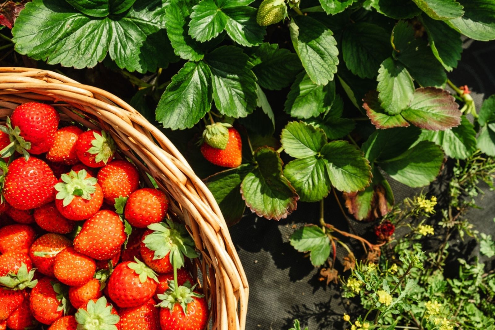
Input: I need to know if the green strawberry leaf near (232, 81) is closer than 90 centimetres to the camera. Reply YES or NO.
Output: YES
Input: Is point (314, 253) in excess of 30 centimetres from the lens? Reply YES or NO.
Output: YES
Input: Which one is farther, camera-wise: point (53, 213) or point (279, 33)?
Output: point (279, 33)
